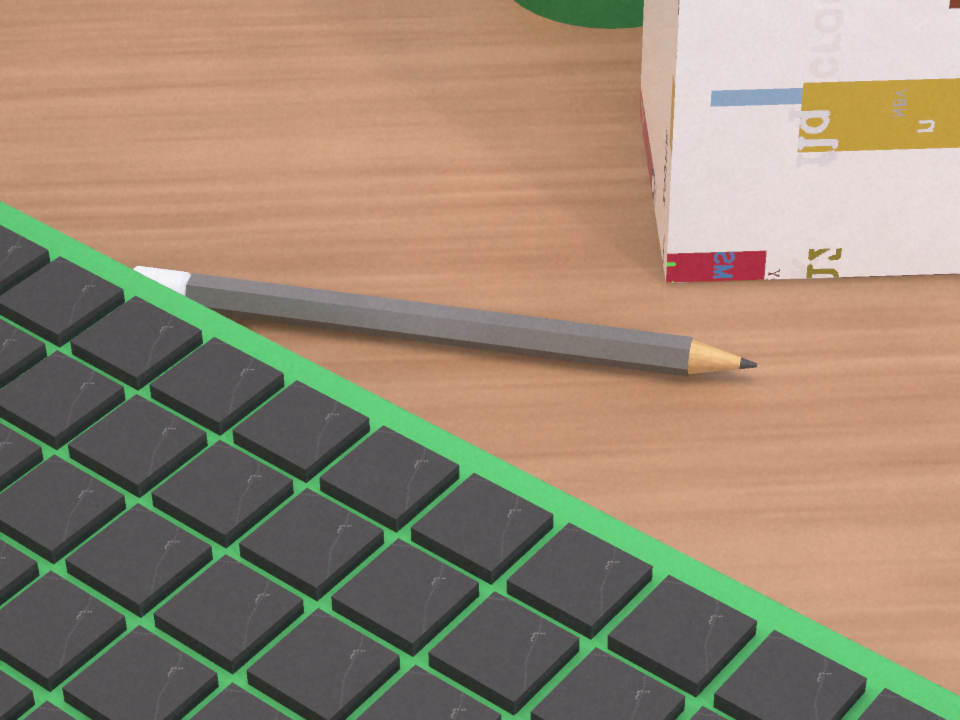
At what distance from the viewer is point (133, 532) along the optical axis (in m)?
0.367

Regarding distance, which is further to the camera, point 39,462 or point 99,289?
point 99,289

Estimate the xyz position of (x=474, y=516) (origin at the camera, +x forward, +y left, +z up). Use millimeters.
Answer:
(369, 1, -25)

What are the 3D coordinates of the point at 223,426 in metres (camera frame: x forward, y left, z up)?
(0.388, 0.043, -0.011)

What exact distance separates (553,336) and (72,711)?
12.0cm

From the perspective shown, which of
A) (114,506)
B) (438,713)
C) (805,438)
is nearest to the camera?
(438,713)

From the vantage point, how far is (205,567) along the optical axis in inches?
14.38

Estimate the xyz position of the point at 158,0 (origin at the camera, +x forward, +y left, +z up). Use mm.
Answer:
(523, 72, 80)

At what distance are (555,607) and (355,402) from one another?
61 millimetres

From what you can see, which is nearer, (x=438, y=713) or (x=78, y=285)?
(x=438, y=713)

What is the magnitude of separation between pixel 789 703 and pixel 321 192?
6.70 inches

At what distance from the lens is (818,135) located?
42.0cm

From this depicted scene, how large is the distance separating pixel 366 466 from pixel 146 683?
0.183ft

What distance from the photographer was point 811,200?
1.409ft

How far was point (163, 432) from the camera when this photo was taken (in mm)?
385

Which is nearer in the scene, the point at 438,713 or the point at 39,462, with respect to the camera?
the point at 438,713

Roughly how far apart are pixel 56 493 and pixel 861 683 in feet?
0.427

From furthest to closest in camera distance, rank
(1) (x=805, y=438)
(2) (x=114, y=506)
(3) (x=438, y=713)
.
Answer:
1. (1) (x=805, y=438)
2. (2) (x=114, y=506)
3. (3) (x=438, y=713)

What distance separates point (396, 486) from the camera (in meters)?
0.374

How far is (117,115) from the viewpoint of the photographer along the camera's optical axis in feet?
1.600

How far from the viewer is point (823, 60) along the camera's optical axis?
1.346 ft

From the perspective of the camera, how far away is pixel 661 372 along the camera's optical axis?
420 mm

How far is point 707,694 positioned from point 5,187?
7.77 inches
